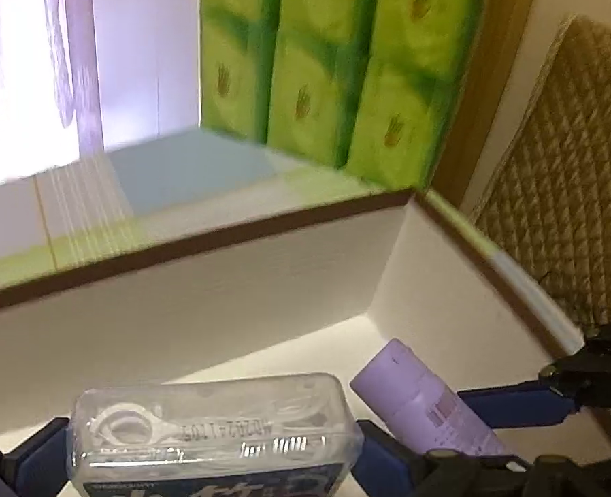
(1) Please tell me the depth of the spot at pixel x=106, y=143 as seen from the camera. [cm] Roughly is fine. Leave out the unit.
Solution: 139
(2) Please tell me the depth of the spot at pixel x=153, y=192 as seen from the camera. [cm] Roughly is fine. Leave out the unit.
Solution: 45
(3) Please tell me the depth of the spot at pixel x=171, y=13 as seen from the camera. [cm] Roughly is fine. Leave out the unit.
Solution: 79
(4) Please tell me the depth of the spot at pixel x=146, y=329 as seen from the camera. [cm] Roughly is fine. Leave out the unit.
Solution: 26
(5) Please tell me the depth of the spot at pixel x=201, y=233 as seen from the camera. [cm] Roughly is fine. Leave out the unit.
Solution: 24
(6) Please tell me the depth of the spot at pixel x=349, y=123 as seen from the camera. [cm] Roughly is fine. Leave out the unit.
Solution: 48
